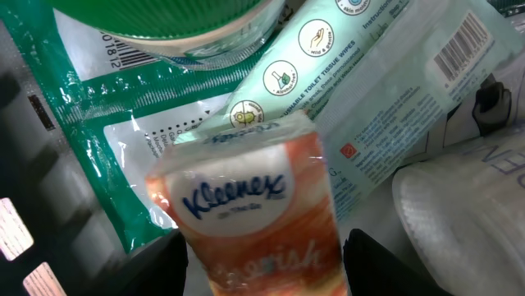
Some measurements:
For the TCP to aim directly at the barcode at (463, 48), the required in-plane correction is eight centimetres right and six centimetres up.
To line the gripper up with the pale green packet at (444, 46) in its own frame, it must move six centimetres up.
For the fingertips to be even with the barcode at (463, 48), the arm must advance four centimetres.
